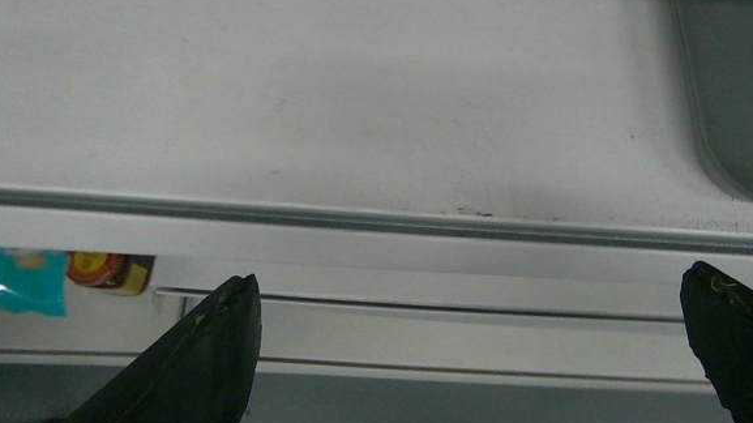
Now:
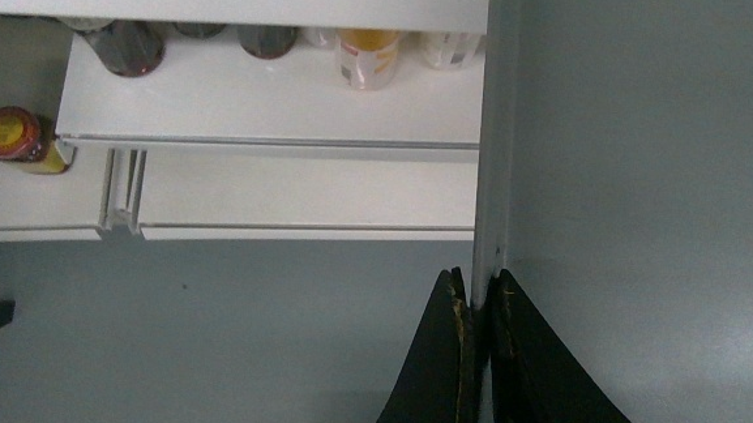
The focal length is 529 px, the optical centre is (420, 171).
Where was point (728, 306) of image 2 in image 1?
out of view
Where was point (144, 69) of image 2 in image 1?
hidden
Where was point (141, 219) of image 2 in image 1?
hidden
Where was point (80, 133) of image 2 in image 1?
[169, 287]
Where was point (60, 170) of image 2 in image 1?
[136, 292]
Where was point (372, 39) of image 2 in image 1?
hidden
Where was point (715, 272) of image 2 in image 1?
out of view
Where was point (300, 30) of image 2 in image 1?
hidden
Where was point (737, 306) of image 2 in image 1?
out of view
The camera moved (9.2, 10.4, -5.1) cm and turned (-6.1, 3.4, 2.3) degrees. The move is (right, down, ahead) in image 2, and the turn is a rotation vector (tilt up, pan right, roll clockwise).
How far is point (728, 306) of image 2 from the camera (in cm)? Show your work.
Same point in image 1: out of view, so can't triangulate
Depth: about 11.0 cm
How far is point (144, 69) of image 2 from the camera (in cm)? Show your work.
Same point in image 1: hidden, so can't triangulate
Depth: about 52.8 cm
